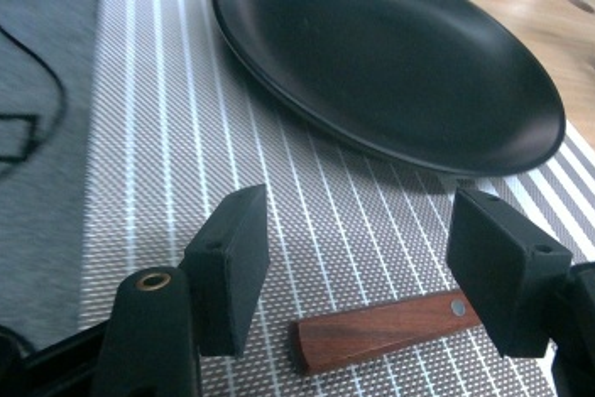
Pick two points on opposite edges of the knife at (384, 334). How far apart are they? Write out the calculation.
Real size ≈ 1.5 cm
Edge pixels: (379, 305), (388, 351)
Size in pixels = √((388 − 379)² + (351 − 305)²) = 47 px
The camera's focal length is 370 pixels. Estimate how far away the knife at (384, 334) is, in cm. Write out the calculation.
Distance = focal length × real size / size in pixels = 370 × 1.5 / 47 = 11.8 cm
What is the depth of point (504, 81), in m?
0.243
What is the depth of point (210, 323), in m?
0.072
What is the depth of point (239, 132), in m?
0.163
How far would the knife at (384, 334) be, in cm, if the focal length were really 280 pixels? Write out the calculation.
Distance = focal length × real size / size in pixels = 280 × 1.5 / 47 = 8.9 cm
